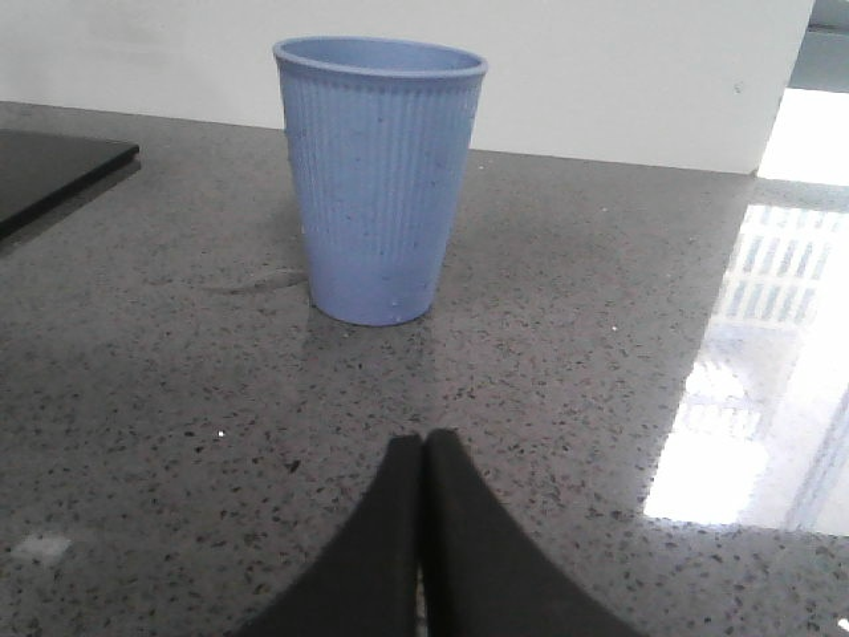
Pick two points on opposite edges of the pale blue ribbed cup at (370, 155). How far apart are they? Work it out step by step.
Physical size ≈ 12.5 cm
Edge pixels: (353, 322), (382, 39)
Size in the image = √((382 − 353)² + (322 − 39)²) = 284 px
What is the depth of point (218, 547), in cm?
17.6
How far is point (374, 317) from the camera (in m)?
0.278
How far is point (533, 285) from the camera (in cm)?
33.2
